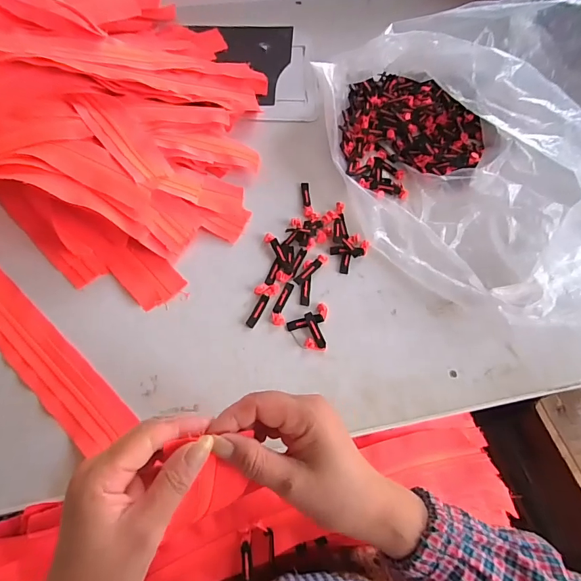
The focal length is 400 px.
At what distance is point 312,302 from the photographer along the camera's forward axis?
51.8 centimetres

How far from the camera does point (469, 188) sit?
1.972ft

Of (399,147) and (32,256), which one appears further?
(399,147)

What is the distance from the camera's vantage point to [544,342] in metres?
0.516

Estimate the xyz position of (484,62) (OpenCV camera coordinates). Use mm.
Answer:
(258, -305, 532)

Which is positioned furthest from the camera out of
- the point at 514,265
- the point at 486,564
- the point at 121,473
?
the point at 514,265

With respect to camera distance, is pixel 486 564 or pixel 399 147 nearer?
pixel 486 564

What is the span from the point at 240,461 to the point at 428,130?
61.8 centimetres

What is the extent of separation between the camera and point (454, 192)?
60.2 centimetres

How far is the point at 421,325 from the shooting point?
51.7cm

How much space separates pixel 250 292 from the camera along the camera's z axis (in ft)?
1.701

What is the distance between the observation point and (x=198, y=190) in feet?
1.829

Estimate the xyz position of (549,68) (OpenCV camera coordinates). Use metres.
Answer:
(0.426, -0.368, 0.663)

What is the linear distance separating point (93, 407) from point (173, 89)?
1.559ft

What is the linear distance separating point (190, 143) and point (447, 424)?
0.528 meters

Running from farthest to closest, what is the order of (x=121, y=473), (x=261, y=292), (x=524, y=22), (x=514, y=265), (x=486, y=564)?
(x=524, y=22), (x=514, y=265), (x=261, y=292), (x=486, y=564), (x=121, y=473)

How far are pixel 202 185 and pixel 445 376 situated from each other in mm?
411

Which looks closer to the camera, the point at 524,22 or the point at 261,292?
the point at 261,292

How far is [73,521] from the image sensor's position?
0.225 meters

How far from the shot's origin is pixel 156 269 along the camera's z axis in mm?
521

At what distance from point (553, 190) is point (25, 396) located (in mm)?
783

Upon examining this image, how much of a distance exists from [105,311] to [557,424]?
70.7cm

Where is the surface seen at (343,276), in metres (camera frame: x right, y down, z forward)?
(0.071, -0.020, 0.542)
